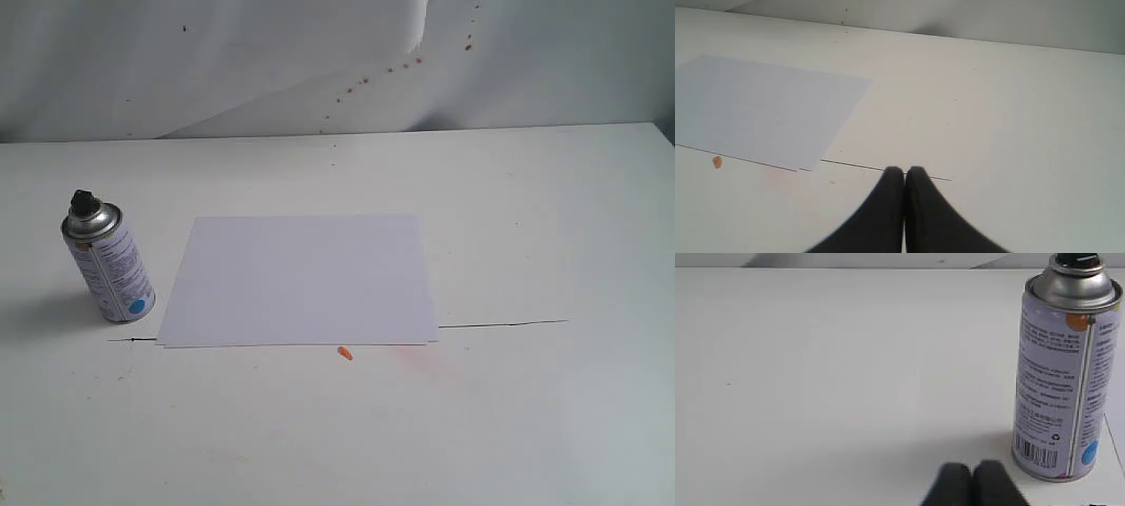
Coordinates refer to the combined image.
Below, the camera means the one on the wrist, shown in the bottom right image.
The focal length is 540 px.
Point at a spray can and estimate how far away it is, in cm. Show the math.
Pixel: (1066, 376)
Edges: (1018, 349), (1112, 360)
Apparent size = √((1112 - 1018)² + (360 - 349)²) = 95 px
Physical size ≈ 5.7 cm
Distance from the camera = focal length × physical size / apparent size = 540 × 5.7 / 95 = 32.4 cm
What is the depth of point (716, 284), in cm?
64.0
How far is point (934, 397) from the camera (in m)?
0.45
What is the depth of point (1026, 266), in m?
0.69
